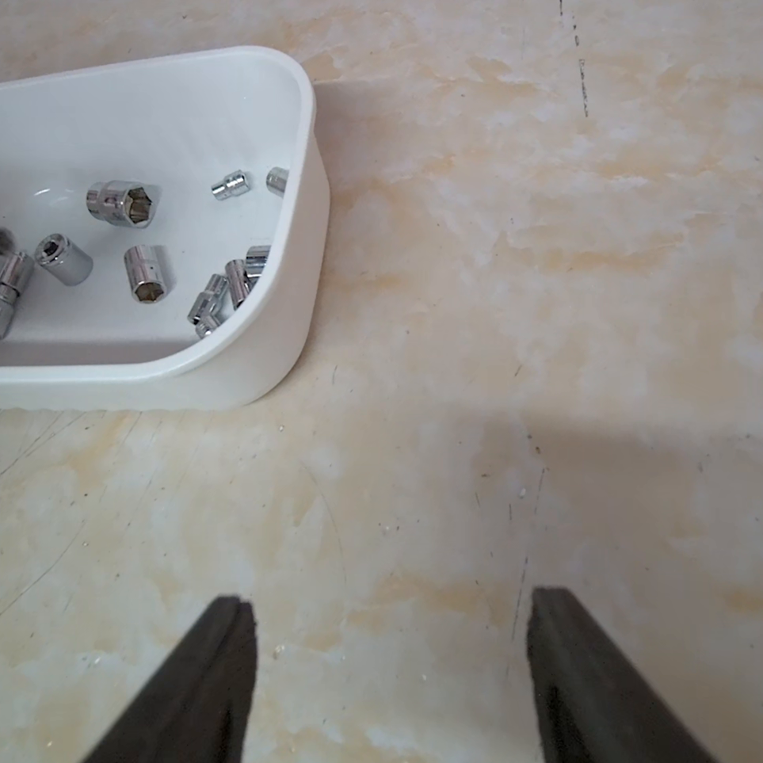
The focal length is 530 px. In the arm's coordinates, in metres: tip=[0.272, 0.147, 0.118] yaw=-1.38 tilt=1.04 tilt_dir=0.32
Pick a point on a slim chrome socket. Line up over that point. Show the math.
Slim chrome socket: pixel (65, 261)
Going straight down, the gripper lands at: (454, 664)
Offset right in the picture ≈ -0.203 m
Offset up in the picture ≈ 0.179 m
Picture right, in the arm's axes = (cos(yaw), sin(yaw)) = (cos(-1.38), sin(-1.38)) = (0.190, -0.982)
Picture up, in the arm's axes = (-sin(yaw), cos(yaw)) = (0.982, 0.190)
Move = offset right · picture right + offset up · picture up = -0.203 · (0.190, -0.982) + 0.179 · (0.982, 0.190) = (0.137, 0.233) m
Target = tip + move = (0.272, 0.147) + (0.137, 0.233) = (0.409, 0.380) m
Length of the move = √(0.137² + 0.233²) = 0.270 m
Lined up already (within 0.02 m)? 0.270 ≥ 0.02, so no
